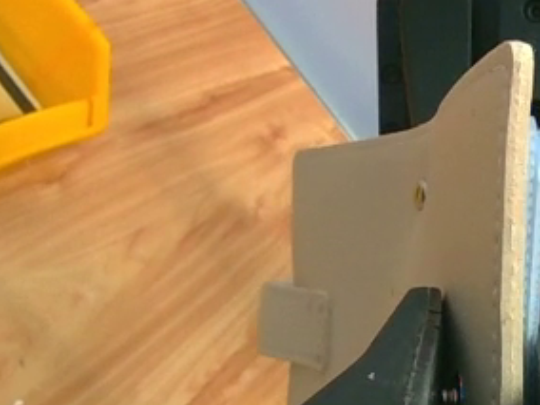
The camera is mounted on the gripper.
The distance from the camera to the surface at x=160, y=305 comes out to 629 mm.
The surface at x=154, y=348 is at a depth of 607 mm.
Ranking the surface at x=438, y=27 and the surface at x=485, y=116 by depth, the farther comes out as the surface at x=438, y=27.
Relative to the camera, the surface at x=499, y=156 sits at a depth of 120 mm.
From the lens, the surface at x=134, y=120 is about 715 mm away.
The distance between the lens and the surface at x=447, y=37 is 233 mm.
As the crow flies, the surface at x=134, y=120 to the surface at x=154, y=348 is 201 mm.
